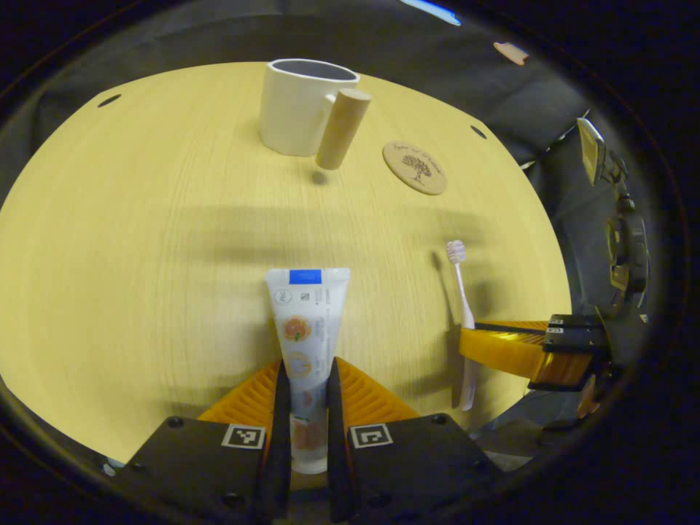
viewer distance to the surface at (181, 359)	10.9 centimetres.
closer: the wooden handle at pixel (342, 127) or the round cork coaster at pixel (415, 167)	The wooden handle.
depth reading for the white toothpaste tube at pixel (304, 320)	11.2 centimetres.
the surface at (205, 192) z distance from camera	14.9 centimetres.
